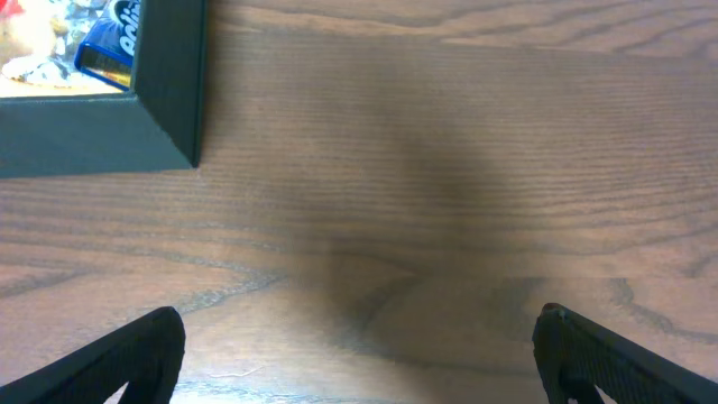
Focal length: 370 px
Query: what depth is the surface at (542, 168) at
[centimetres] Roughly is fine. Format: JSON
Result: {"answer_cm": 25}
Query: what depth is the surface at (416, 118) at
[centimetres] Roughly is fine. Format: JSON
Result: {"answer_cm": 26}
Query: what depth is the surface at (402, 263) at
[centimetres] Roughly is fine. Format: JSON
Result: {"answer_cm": 22}
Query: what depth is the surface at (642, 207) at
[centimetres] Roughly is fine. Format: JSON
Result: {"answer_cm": 25}
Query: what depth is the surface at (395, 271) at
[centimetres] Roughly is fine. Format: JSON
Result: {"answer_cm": 22}
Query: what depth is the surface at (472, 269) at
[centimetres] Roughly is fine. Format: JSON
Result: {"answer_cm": 22}
